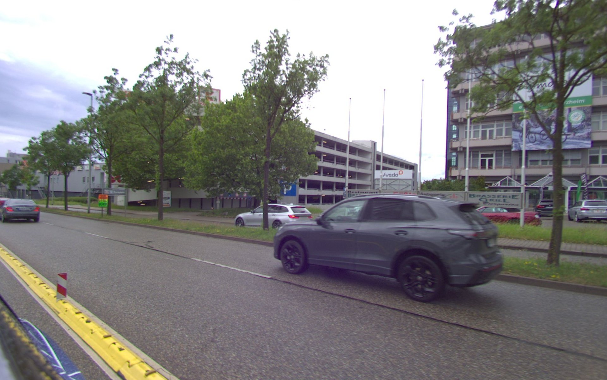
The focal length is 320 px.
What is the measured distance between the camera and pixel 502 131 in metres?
50.2

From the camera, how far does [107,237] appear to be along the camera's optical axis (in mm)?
12357

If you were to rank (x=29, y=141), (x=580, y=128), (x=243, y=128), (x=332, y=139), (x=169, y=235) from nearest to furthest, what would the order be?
(x=169, y=235)
(x=243, y=128)
(x=29, y=141)
(x=580, y=128)
(x=332, y=139)

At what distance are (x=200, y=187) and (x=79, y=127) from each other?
1063 centimetres

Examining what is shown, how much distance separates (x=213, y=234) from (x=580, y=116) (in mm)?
48442

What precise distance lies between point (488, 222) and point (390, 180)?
51.4 m

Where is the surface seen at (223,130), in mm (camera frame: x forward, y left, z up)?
(28974, 6918, 5163)

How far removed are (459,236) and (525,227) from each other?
2.59 ft

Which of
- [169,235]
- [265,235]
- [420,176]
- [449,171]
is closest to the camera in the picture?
[265,235]

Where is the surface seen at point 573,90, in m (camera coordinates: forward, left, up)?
(6.50, -5.65, 1.98)

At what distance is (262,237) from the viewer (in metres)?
11.7

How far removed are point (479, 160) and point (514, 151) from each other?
11380 millimetres

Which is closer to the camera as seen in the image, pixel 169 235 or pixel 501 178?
pixel 169 235

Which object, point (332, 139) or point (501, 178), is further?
point (332, 139)

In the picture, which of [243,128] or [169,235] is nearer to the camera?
[169,235]

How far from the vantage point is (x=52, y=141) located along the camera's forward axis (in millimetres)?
32883

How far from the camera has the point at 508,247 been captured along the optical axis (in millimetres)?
4035

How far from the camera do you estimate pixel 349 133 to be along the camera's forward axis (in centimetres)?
1981

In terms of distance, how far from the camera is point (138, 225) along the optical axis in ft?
60.1

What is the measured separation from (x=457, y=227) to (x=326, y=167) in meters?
62.1

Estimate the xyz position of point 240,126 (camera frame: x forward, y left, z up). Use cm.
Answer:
(2916, 538, 557)

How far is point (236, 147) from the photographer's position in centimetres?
2868

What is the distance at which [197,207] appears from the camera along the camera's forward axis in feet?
162
